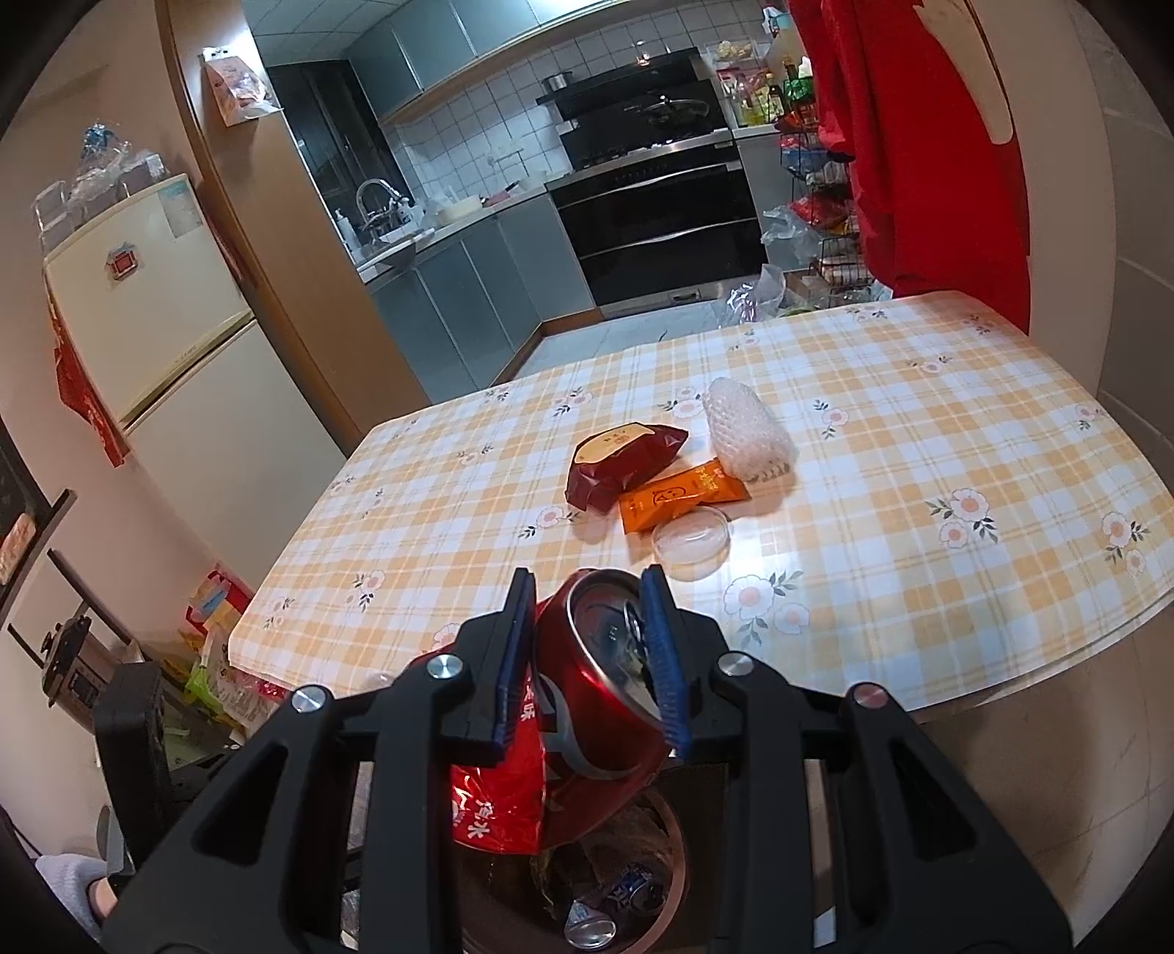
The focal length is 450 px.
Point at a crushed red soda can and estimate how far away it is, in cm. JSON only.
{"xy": [595, 698], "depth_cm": 9.1}
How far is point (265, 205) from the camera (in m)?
0.835
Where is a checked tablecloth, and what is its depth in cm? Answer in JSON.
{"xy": [918, 456], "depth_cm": 34.5}
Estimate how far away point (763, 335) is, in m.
0.613
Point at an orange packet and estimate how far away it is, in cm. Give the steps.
Location: (679, 503)
Endpoints: (620, 516), (736, 477)
Apparent size = sqrt((736 - 620)^2 + (516 - 477)^2) = 122 px
Actual size ≈ 11.3 cm
Distance from the camera = focal length * actual size / apparent size = 450 * 11.3 / 122 = 41.7 cm
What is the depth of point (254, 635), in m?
0.503
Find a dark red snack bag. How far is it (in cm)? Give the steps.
Location: (624, 463)
Endpoints: (566, 498), (664, 425)
Apparent size = sqrt((664 - 566)^2 + (498 - 425)^2) = 122 px
Actual size ≈ 12.7 cm
Distance from the camera = focal length * actual size / apparent size = 450 * 12.7 / 122 = 46.8 cm
